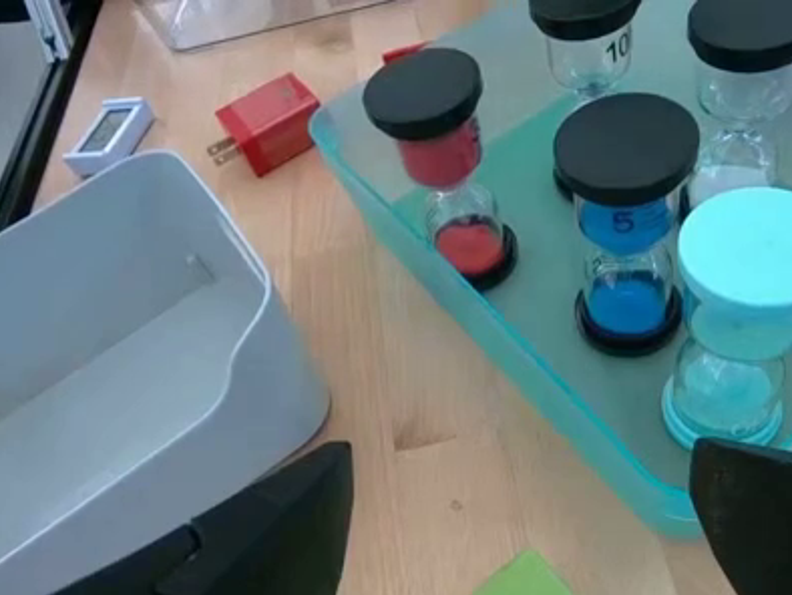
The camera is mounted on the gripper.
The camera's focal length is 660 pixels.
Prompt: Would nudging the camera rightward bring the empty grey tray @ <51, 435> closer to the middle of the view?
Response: no

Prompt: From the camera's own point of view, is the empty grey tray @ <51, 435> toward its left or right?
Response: left

